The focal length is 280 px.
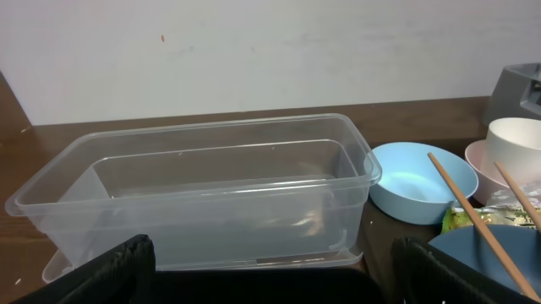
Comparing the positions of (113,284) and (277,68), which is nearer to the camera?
(113,284)

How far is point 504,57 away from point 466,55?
0.268ft

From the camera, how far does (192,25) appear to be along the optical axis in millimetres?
517

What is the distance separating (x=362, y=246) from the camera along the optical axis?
0.284 meters

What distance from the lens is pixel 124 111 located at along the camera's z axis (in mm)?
602

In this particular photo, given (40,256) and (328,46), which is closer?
(40,256)

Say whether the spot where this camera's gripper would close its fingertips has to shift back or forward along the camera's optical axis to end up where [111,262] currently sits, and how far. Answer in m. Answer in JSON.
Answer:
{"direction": "back", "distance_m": 0.021}

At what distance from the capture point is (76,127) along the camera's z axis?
0.600 m

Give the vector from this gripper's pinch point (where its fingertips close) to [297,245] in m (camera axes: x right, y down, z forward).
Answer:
(0.025, 0.056, 0.171)

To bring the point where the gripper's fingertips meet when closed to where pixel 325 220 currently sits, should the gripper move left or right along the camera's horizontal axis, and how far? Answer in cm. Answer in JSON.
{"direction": "right", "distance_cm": 4.9}

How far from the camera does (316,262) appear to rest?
26.9 cm

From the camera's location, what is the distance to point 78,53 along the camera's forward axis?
1.764ft

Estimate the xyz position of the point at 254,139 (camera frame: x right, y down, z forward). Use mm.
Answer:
(-22, -16, 340)

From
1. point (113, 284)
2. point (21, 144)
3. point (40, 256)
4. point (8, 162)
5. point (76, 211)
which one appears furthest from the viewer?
point (21, 144)

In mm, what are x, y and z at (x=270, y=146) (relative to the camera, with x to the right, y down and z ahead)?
(-2, -8, 347)

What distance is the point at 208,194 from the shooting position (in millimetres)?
221

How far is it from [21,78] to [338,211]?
69.0 cm

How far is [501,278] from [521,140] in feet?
0.543

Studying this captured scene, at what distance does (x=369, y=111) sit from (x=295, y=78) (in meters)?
0.168

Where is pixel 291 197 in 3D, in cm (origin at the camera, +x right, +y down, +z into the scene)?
(1.6, 3.7, 22.8)

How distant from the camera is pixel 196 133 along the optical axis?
0.332 m

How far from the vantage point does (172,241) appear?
256 mm

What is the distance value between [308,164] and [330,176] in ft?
0.111

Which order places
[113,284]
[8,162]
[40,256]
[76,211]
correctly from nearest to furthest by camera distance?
1. [113,284]
2. [76,211]
3. [40,256]
4. [8,162]

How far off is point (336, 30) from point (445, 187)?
13.64 inches

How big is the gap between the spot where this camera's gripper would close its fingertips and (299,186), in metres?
0.126
